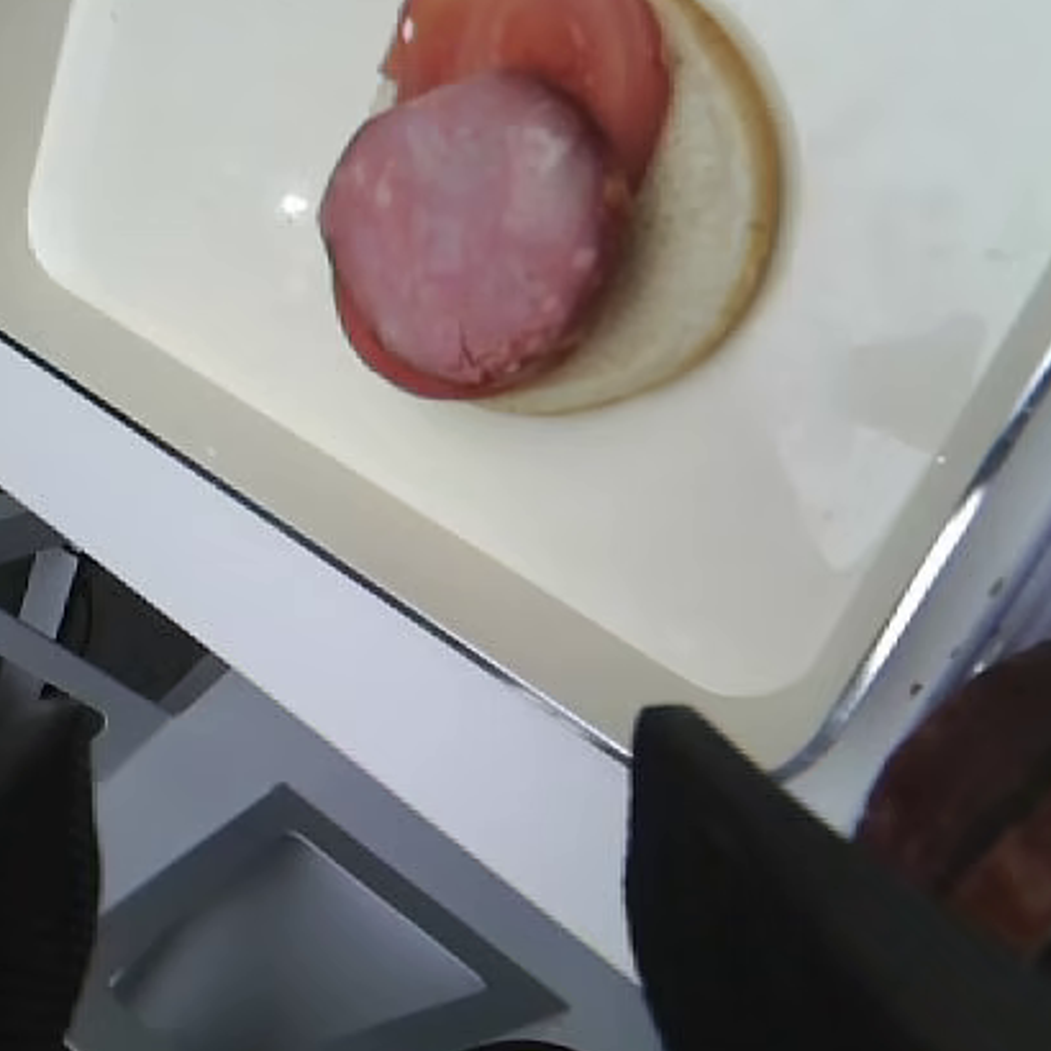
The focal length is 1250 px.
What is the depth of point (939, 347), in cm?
21.8
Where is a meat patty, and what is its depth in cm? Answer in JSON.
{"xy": [478, 198], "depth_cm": 22.4}
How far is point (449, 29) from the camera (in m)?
0.237
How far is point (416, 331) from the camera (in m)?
0.238
